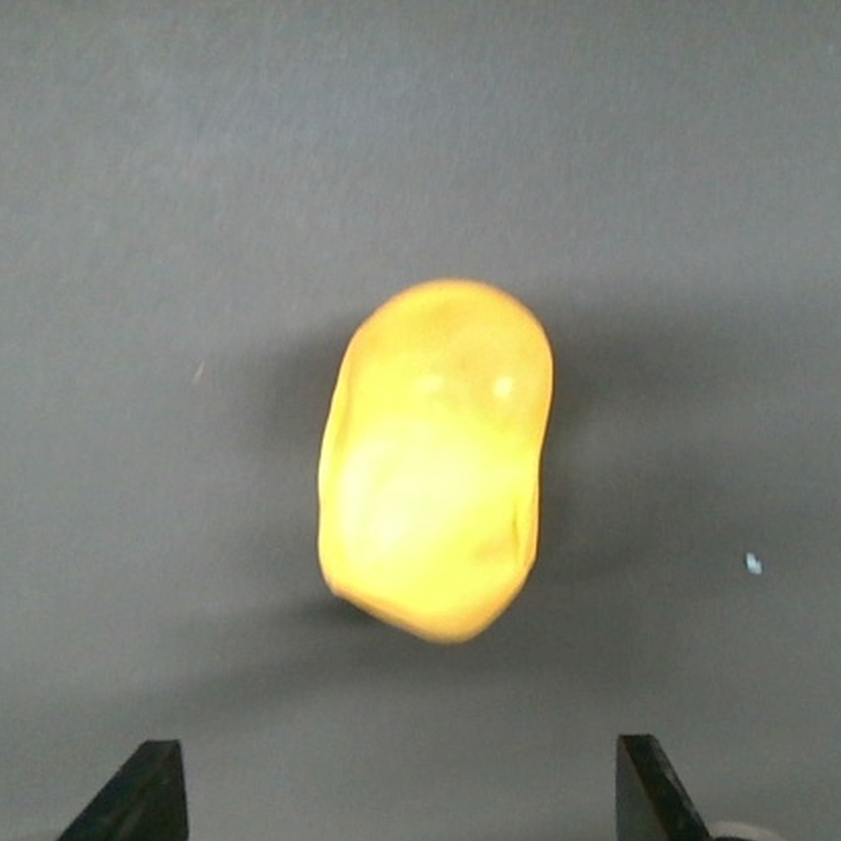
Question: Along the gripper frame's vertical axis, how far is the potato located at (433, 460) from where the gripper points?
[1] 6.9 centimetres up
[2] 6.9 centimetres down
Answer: [1]

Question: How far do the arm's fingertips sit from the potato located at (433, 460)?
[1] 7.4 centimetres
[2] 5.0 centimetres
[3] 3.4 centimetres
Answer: [1]

